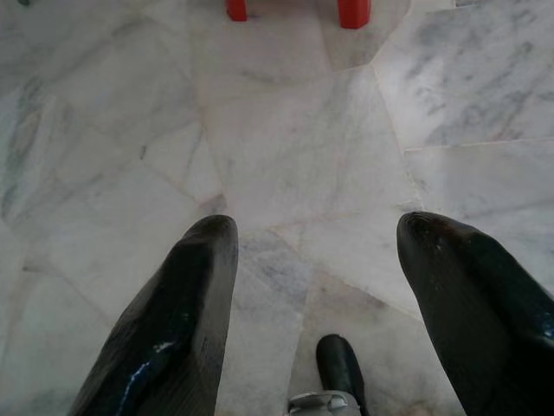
Seen from the camera, the surface at (332, 150) lies at a depth of 76.6 cm.
Seen from the camera, of the surface at (496, 31) and the surface at (479, 268) the further one is the surface at (496, 31).
The distance between the lens and the surface at (437, 261) is 7.9 cm.
By my estimate, the surface at (237, 166) is 80.3 cm from the camera.
